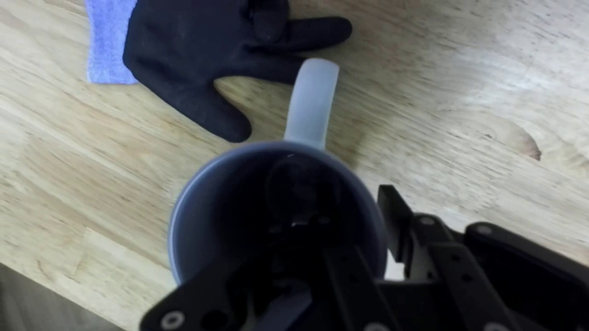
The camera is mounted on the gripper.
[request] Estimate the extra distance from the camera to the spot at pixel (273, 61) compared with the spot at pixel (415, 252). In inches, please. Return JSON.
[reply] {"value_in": 4.0}
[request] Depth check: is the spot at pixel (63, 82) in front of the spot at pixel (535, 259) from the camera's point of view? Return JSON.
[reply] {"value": false}
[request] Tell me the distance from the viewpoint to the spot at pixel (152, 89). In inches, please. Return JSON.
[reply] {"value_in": 9.4}
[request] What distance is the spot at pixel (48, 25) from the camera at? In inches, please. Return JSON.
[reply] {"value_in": 10.3}
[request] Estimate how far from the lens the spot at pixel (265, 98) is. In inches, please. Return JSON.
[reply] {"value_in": 9.8}
